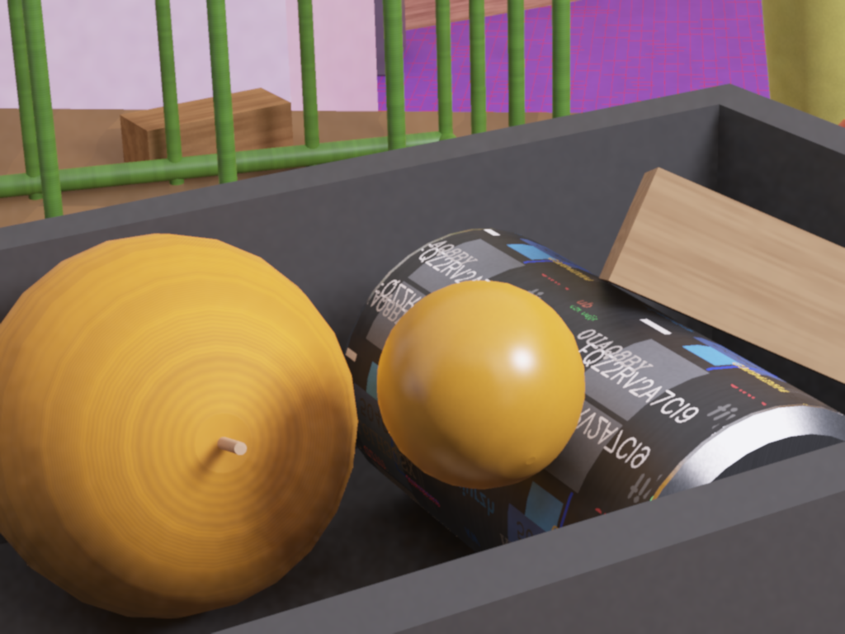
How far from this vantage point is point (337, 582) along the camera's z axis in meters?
0.45

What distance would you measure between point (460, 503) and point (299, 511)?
0.04 meters

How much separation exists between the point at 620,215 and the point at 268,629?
25.4cm

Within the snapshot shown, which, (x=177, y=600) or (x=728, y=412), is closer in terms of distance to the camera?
(x=728, y=412)

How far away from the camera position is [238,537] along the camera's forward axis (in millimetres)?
405

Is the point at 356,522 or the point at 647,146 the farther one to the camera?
the point at 647,146

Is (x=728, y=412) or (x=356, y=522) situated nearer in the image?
(x=728, y=412)

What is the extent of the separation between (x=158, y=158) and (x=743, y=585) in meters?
0.43

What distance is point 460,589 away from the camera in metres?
0.31

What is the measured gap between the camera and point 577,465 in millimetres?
387

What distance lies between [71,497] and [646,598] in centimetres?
13.2

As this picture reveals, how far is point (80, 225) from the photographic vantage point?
46.0 centimetres

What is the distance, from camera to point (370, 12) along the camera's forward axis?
2390 mm

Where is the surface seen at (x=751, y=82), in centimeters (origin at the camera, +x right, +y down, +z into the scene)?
(54.1, -38.5, 331.6)

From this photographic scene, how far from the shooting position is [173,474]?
396mm

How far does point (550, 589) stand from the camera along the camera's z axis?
0.31 meters

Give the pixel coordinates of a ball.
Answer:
(480, 385)

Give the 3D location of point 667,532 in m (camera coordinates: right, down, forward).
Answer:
(0.039, 0.034, 0.321)
